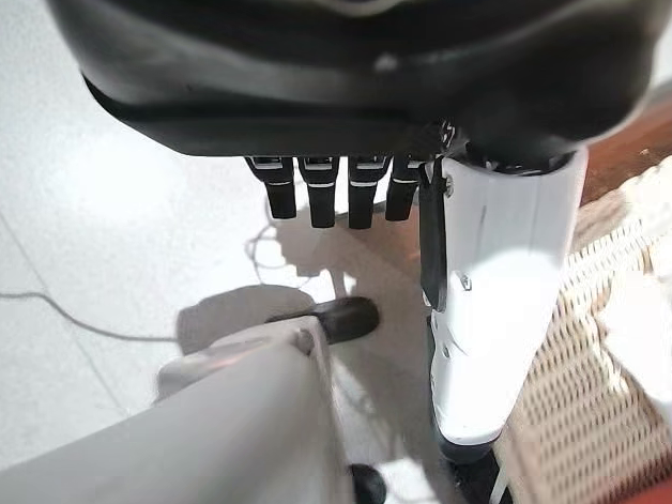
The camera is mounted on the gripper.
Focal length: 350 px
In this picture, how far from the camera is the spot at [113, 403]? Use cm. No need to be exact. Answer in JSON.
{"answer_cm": 53}

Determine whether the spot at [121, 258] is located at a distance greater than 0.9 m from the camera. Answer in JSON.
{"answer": false}

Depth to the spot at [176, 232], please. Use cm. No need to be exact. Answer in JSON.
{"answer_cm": 52}

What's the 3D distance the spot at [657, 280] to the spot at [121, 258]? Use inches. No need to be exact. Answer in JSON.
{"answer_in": 24}

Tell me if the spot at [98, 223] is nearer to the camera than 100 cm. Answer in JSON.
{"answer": true}

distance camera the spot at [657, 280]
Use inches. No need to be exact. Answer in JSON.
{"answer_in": 9}

